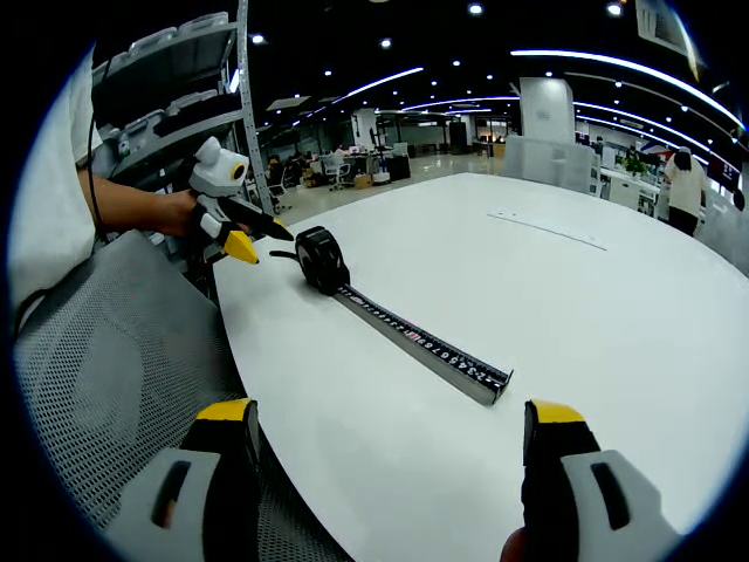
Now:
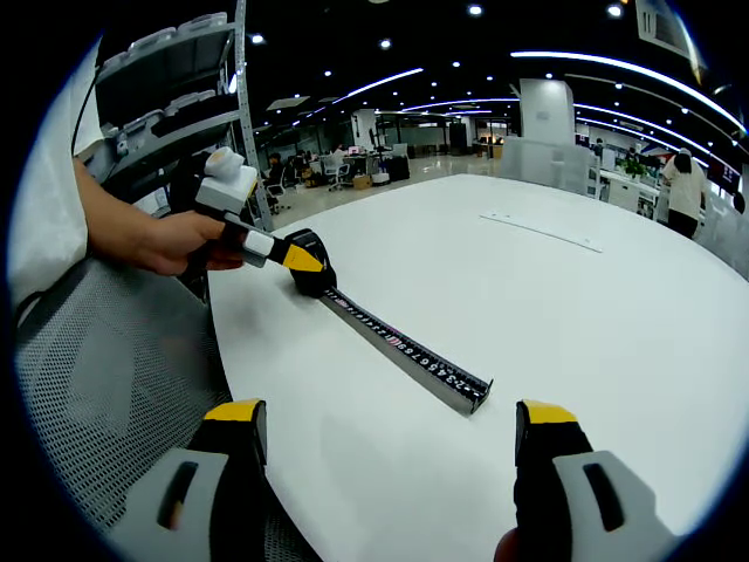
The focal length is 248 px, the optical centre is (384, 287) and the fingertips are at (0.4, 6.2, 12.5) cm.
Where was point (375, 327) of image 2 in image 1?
[392, 323]
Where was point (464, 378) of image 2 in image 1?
[484, 370]
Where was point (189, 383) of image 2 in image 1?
[200, 385]
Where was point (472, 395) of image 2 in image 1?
[493, 385]
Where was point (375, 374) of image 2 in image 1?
[394, 369]
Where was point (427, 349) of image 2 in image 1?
[446, 343]
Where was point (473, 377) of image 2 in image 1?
[493, 369]
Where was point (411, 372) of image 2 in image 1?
[431, 366]
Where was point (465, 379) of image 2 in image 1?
[486, 371]
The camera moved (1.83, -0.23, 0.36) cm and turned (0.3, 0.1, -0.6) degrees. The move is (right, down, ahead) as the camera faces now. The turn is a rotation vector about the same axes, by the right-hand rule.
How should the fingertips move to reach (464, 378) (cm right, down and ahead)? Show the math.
In image 1: (484, 370)
Lens distortion: too large to triangulate
Depth by eye ≈ 19.0 cm
Right of the camera ≈ 6.7 cm
Down from the camera ≈ 7.6 cm
From the fingertips = (right, down, depth) - fingertips = (6.7, 7.6, 19.0) - (0.4, 6.2, 12.5) = (6.3, 1.4, 6.5) cm
Between the fingers? no
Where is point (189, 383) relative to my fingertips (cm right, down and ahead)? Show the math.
In image 1: (200, 385)
Lens distortion: too large to triangulate
Depth by eye ≈ 18.9 cm
Right of the camera ≈ -20.9 cm
Down from the camera ≈ 10.3 cm
From the fingertips = (right, down, depth) - fingertips = (-20.9, 10.3, 18.9) - (0.4, 6.2, 12.5) = (-21.3, 4.1, 6.4) cm
Between the fingers? no
